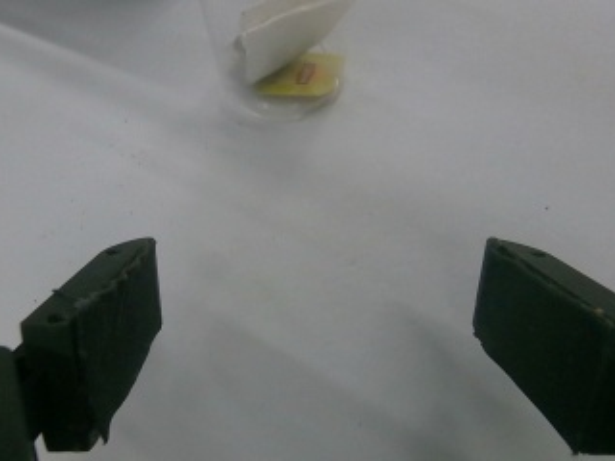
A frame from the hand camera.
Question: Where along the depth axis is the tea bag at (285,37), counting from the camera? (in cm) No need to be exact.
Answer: I'd estimate 14 centimeters.

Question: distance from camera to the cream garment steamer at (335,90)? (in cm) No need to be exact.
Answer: I don't see the cream garment steamer anywhere in the frame.

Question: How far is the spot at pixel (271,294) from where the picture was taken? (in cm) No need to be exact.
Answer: It's roughly 12 centimeters from the lens.

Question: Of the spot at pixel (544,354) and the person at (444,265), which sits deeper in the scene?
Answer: I don't see any person in this image.

